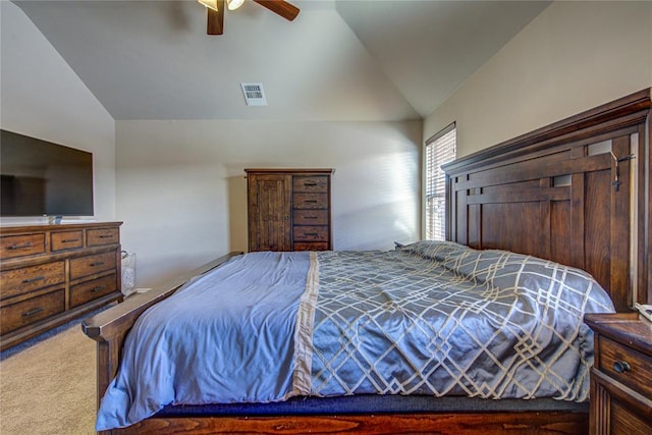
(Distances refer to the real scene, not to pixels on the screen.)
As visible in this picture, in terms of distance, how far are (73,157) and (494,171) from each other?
4055 mm

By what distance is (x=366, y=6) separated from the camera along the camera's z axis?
2492mm

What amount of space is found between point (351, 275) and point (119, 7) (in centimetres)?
332

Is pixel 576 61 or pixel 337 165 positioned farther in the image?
pixel 337 165

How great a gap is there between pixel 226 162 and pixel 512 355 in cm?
381

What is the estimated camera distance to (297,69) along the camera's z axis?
331cm

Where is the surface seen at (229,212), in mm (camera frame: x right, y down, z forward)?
(-1347, -71, 4008)

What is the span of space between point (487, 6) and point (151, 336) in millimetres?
2689

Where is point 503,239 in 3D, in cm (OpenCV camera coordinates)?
(119, 15, 192)

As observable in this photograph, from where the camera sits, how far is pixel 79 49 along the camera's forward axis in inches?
122

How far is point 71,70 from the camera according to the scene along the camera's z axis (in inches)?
131

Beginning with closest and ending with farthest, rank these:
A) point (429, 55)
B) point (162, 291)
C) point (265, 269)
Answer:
point (162, 291)
point (265, 269)
point (429, 55)

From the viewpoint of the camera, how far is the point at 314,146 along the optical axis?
4.01 metres

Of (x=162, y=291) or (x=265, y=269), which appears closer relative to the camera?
(x=162, y=291)

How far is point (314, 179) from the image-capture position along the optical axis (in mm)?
3500

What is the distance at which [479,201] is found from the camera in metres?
2.20

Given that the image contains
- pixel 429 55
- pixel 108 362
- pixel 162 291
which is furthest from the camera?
pixel 429 55

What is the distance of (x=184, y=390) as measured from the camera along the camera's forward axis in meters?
1.09

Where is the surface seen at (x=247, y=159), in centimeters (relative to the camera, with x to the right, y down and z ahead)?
(-110, -81, 400)

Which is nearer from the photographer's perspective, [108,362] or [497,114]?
[108,362]

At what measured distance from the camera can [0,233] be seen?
2182mm

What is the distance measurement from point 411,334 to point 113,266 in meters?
3.49

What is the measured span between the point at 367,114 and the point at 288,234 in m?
1.93
